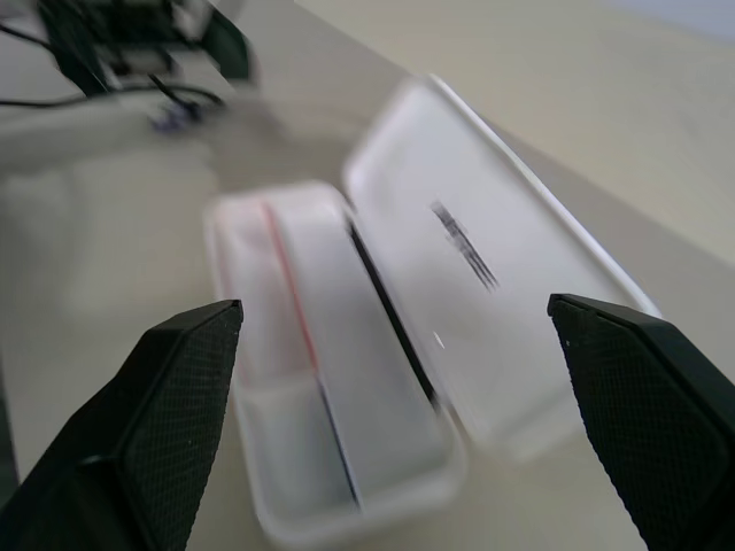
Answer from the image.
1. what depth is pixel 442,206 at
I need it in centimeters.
23.2 cm
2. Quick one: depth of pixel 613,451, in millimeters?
76 mm
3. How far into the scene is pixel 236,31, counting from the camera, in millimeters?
261 mm
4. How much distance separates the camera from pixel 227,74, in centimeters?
26.6 cm
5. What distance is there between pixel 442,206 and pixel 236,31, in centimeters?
15.9 cm
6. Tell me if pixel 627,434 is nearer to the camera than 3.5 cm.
nope
